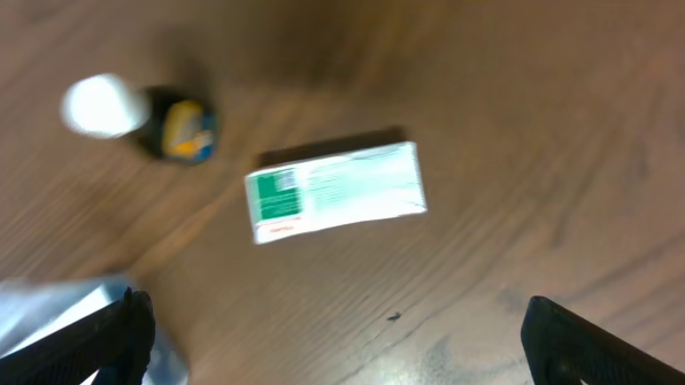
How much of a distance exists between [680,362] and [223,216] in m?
0.34

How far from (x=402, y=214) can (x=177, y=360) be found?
215 millimetres

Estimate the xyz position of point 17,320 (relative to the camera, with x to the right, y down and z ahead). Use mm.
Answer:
(-290, 114, 328)

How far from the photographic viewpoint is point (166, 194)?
1.012ft

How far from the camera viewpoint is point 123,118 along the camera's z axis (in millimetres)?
202

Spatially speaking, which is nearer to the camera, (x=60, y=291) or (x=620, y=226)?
(x=620, y=226)

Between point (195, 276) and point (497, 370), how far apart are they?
240mm

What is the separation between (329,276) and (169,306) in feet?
0.45

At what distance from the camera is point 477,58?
0.895 feet

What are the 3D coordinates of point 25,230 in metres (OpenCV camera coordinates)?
(-0.285, 0.034, 0.329)

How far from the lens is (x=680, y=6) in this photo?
25.4 cm

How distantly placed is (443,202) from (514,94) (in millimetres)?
93

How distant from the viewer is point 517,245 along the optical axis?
10.50 inches

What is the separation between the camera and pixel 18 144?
1.087 ft

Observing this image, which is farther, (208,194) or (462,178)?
(208,194)

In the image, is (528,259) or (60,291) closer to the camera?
(528,259)

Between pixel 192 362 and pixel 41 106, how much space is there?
0.865ft

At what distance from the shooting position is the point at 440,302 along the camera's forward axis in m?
0.27

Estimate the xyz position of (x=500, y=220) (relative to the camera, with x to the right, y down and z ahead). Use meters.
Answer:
(0.114, 0.020, 0.269)

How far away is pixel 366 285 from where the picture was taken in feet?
0.93

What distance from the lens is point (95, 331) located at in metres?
0.08
